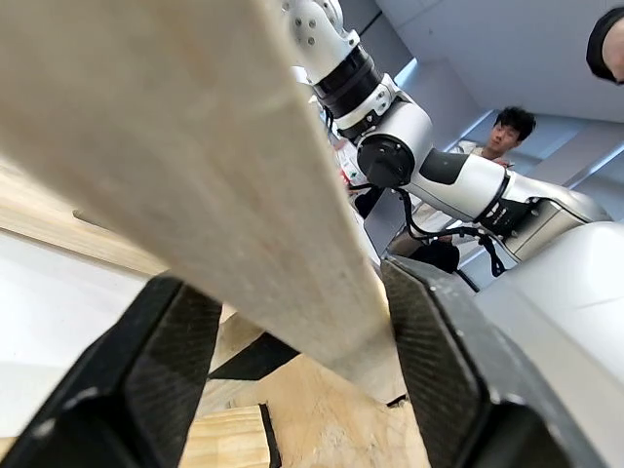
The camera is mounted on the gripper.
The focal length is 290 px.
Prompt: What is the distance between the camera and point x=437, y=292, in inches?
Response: About 2.7 inches.

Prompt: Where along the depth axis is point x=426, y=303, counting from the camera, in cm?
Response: About 6.8 centimetres from the camera.

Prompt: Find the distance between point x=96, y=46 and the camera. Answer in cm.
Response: It's about 7.7 centimetres away.

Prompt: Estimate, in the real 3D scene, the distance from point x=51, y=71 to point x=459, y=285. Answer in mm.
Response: It's about 121 millimetres.

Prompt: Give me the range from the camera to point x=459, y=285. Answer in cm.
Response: Point x=459, y=285 sits about 7.0 centimetres away.

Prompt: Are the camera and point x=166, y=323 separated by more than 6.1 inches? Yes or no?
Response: No

